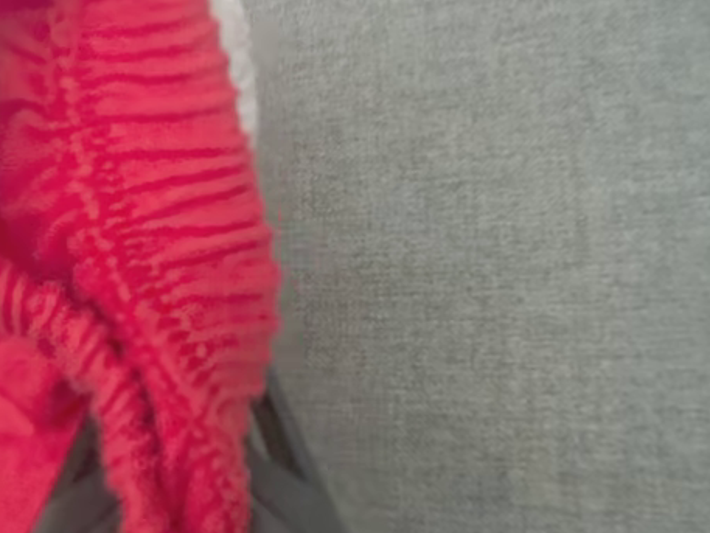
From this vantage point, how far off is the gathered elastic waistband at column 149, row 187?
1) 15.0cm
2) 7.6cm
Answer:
2
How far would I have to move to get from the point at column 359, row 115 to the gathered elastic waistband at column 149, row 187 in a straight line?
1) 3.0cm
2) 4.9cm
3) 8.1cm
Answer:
3
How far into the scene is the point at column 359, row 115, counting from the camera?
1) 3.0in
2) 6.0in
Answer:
2
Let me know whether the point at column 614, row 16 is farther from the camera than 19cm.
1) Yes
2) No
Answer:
2
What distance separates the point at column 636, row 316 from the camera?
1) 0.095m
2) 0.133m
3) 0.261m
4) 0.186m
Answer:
2
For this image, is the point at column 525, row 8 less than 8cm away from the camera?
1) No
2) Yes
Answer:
1
